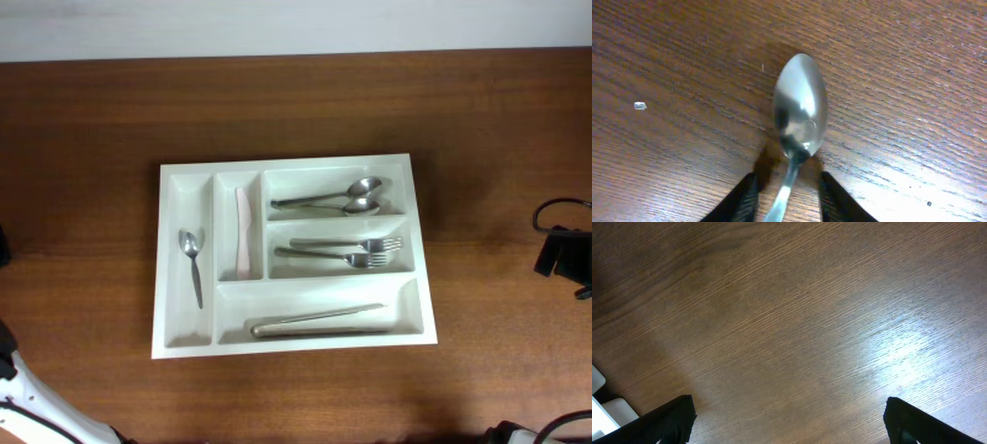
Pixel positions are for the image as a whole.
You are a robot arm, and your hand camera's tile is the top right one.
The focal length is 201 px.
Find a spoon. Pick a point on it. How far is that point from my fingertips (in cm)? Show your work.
Where the fingertips would meet: pixel (788, 182), depth ≈ 9.5 cm
Spoon: pixel (801, 105), depth ≈ 8.0 cm
Ahead = object depth - fingertip depth = 8.0 - 9.5 = -1.5 cm
Right of the fingertips ≈ 0.5 cm
Down from the fingertips ≈ -3.6 cm
Total distance = √(ahead² + right² + down²) = √((-1.5)² + 0.5² + (-3.6)²) = 3.9 cm
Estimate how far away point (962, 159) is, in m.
0.096
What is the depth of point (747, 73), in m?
0.087
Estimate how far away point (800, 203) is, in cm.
10.1
